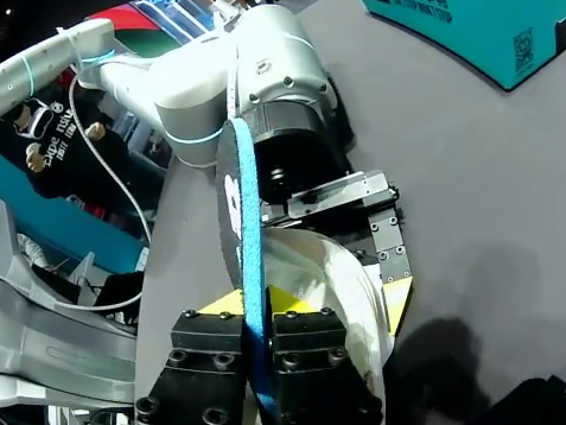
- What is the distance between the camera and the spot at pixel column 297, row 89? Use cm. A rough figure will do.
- 20 cm from the camera.
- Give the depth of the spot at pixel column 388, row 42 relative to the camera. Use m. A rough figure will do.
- About 0.30 m from the camera.
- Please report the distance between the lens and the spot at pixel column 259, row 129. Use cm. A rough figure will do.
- The camera is 14 cm from the spot at pixel column 259, row 129.
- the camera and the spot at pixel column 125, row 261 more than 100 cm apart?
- yes
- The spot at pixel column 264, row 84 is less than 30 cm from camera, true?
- yes
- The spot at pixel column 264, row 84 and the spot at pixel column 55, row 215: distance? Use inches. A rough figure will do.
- They're about 97 in apart.
